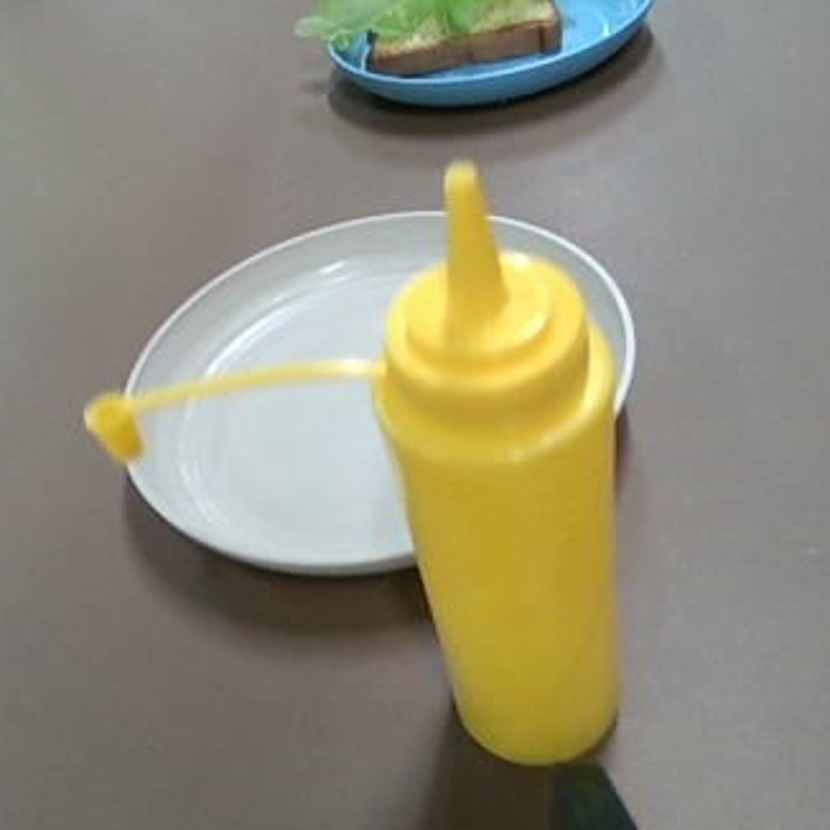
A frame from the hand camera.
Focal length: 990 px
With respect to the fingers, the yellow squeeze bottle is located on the right.
